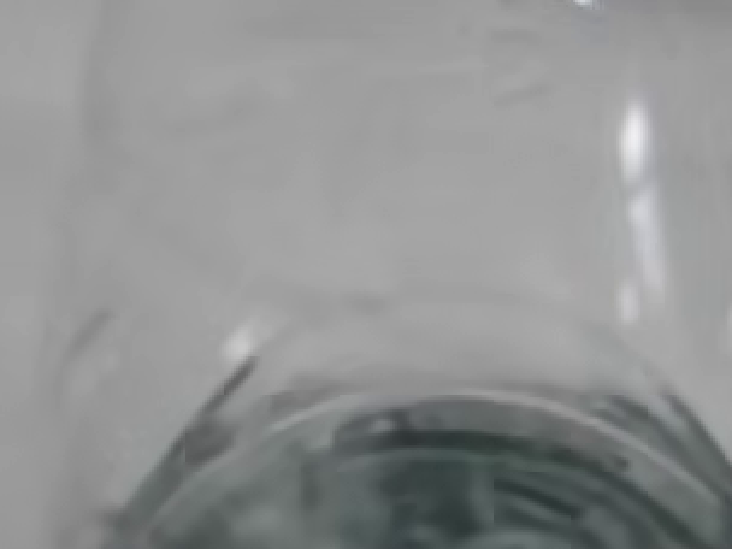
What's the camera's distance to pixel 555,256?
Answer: About 32.6 cm.
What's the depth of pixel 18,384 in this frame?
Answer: 27.7 cm from the camera.
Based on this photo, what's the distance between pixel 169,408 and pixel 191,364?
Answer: About 1.7 cm apart.
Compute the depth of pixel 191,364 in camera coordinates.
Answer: I'd say 28.4 cm.
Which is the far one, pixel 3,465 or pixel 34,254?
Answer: That would be pixel 34,254.
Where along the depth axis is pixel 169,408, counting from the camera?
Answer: Its depth is about 27.0 cm.
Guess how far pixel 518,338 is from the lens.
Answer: Pixel 518,338 sits about 29.2 cm away.
